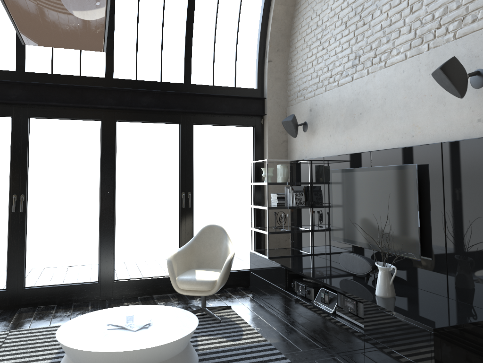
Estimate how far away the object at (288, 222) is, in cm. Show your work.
Edges: (288, 213), (289, 230)
Real size ≈ 20.3 cm
Size in the image = √((289 − 288)² + (230 − 213)²) = 17 px
Focal length ≈ 420 px
Distance = focal length × real size ÷ size in the image = 420 × 20.3 ÷ 17 = 501.5 cm
